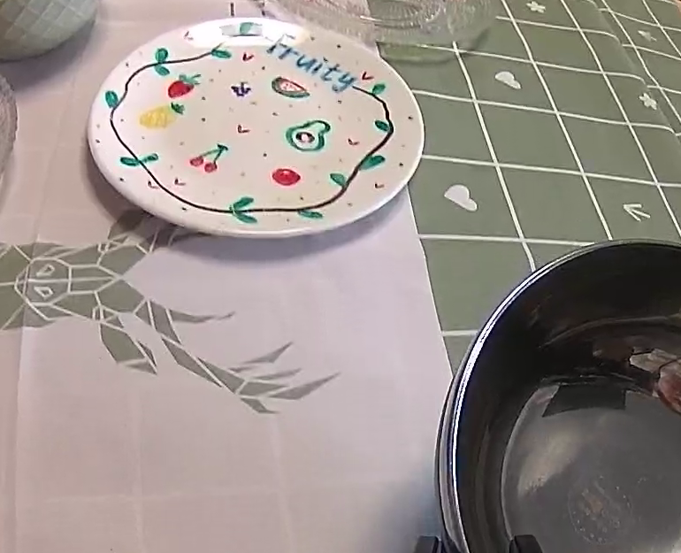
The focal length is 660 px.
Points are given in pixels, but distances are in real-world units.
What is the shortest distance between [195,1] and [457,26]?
0.518ft

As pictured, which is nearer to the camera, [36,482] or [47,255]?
[36,482]

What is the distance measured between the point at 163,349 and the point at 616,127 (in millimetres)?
283

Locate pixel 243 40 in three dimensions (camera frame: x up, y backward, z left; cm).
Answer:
(12.3, -32.6, 5.4)

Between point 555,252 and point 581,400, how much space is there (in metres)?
0.120

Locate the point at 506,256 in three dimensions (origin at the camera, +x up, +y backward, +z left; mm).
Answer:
(10, -281, -71)

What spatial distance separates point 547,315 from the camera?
0.547 feet

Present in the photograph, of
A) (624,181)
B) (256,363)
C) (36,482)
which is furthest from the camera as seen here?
(624,181)

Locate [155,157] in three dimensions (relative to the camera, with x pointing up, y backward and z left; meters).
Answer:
(0.052, -0.271, 0.080)

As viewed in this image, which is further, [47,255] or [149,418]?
[47,255]

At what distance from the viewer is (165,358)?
22.5 centimetres

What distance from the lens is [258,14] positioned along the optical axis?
1.162 ft

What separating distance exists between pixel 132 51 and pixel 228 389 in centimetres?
18.0

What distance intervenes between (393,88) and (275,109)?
2.32 inches

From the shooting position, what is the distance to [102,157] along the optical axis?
0.257 meters

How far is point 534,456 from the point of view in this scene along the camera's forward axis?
0.173 meters

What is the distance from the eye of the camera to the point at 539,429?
0.578 feet

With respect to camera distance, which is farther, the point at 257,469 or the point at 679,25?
the point at 679,25

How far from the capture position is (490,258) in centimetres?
27.8

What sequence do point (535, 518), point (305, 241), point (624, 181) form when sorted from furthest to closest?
point (624, 181)
point (305, 241)
point (535, 518)

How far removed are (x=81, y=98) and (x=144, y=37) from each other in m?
0.056

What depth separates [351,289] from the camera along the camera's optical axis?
0.255 meters

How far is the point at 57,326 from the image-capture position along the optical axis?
22.6cm
